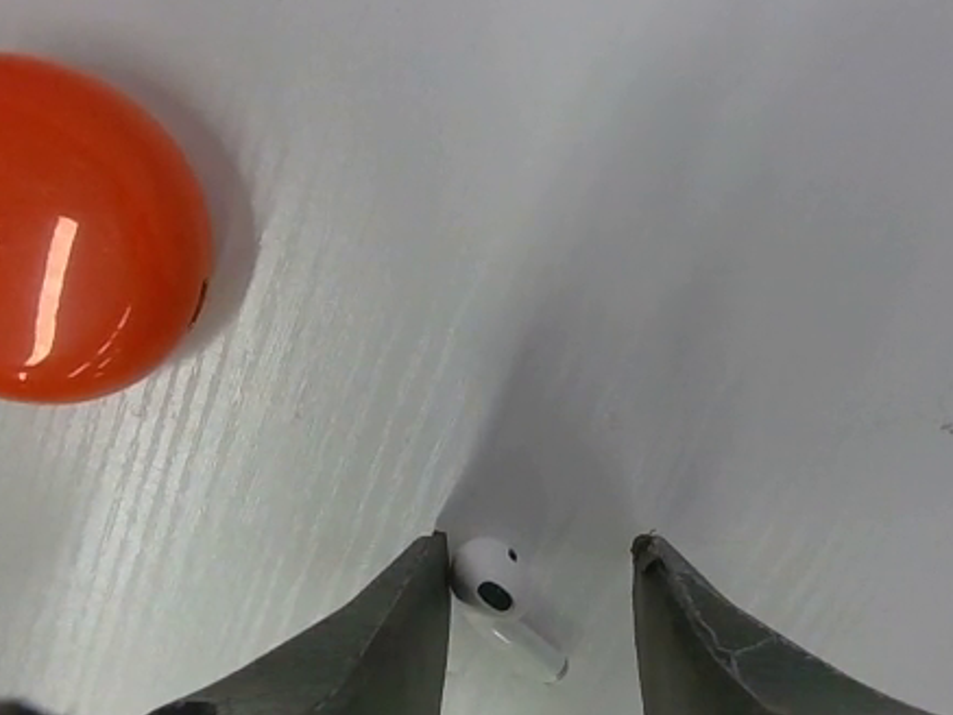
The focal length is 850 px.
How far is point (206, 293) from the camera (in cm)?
13.9
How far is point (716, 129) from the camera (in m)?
0.137
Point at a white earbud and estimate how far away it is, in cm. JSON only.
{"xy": [487, 574], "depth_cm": 15.2}
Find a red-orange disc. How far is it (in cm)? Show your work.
Position in the image: (35, 234)
Edges: (32, 59), (32, 400)
Apparent span = 400 - 59 = 341 px
True span ~ 4.7 cm
Depth = focal length * true span / apparent span = 850 * 4.7 / 341 = 11.7 cm
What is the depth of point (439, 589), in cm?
13.1
